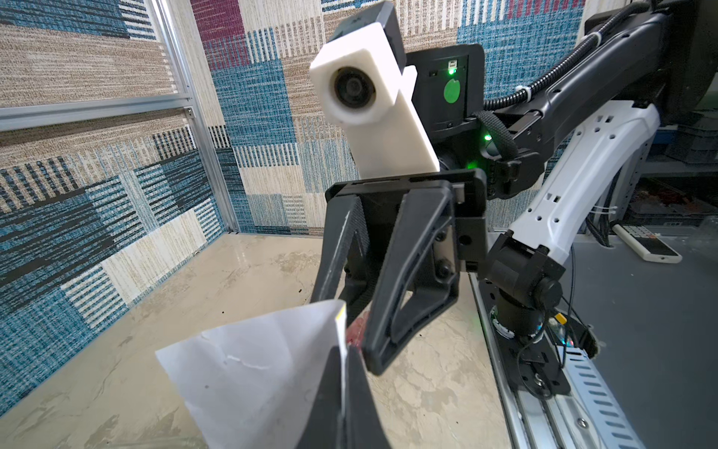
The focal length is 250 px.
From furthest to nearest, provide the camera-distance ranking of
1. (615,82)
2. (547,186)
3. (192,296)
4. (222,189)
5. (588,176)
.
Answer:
1. (222,189)
2. (192,296)
3. (547,186)
4. (588,176)
5. (615,82)

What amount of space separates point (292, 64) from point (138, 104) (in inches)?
14.03

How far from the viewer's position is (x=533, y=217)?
0.343 m

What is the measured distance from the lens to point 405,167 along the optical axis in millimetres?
158

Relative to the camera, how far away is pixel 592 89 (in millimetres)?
262

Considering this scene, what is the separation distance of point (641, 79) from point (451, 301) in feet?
1.188

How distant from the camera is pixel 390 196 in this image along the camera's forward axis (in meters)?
0.148

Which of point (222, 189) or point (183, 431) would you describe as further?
point (222, 189)

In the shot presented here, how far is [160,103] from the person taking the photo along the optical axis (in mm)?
618

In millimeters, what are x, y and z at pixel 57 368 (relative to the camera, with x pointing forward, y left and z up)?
(460, 531, -260)

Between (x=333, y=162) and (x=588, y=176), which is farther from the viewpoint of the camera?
(x=333, y=162)

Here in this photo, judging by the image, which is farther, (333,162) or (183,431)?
(333,162)

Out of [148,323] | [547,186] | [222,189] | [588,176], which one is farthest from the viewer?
[222,189]

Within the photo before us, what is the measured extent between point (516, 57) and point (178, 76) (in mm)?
812

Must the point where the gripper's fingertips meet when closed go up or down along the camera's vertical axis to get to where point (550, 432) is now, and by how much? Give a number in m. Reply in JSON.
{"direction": "down", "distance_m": 0.184}

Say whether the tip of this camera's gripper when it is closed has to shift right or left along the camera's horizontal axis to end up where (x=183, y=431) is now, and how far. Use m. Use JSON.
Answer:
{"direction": "left", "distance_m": 0.216}

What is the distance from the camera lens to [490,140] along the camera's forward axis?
22.8cm

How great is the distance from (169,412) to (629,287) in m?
0.782

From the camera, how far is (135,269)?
0.591 m

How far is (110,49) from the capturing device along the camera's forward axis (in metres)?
0.536

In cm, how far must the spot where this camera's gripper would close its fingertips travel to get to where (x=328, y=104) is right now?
10.8

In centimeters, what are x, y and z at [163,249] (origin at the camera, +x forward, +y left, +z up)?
(66.1, 48.1, -7.9)

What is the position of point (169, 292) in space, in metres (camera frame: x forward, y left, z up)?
(0.578, 0.407, -0.161)

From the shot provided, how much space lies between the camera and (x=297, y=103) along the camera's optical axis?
64.6 centimetres

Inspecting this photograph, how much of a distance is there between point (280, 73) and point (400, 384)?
66.4cm

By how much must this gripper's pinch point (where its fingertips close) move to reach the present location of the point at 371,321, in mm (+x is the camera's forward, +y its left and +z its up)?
(8, -10, 11)

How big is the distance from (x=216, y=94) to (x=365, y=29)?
0.727m
